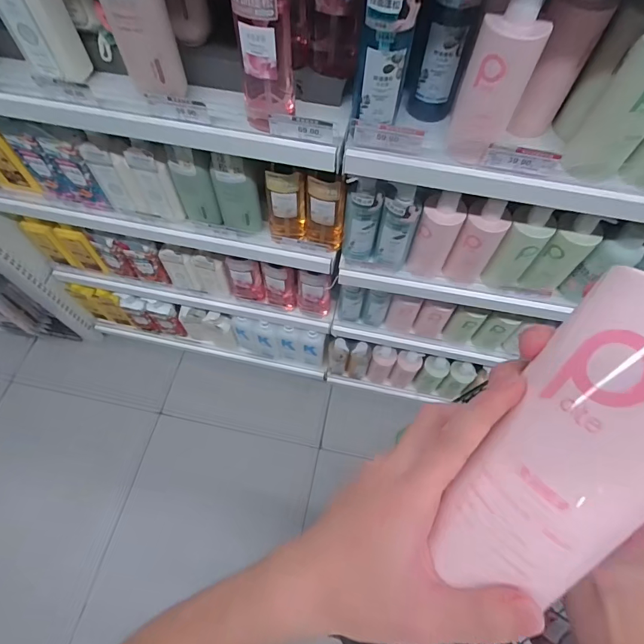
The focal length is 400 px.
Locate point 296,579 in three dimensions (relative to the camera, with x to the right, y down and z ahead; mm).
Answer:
(-14, 146, 228)

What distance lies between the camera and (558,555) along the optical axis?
17.9 centimetres

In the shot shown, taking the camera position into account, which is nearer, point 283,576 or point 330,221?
point 283,576

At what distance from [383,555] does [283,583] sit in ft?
0.232

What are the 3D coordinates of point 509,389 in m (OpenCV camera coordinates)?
(0.091, 0.033, 0.195)

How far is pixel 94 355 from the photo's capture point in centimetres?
177.3

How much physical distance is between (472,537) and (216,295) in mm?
1130

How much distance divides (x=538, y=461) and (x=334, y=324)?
1.013 m

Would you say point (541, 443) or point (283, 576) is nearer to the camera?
point (541, 443)

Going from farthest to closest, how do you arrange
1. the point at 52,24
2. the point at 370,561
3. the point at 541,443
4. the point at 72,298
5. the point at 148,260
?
the point at 72,298, the point at 148,260, the point at 52,24, the point at 370,561, the point at 541,443

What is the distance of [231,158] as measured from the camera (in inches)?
29.19

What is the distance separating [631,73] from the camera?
0.492 m

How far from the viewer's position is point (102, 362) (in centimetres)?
180.1

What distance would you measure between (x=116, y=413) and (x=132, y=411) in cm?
14.7

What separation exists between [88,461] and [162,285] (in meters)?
1.231

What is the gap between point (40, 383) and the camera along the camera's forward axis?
5.624ft

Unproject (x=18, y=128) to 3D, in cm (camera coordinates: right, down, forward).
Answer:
(-61.0, -38.8, 80.8)

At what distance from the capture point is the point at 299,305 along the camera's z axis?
120.8cm

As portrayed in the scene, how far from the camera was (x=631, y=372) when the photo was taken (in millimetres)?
160

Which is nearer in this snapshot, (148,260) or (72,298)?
(148,260)

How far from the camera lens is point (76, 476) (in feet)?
6.343

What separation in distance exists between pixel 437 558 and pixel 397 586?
0.027 meters

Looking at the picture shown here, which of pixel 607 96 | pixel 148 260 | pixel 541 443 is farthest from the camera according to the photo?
pixel 148 260
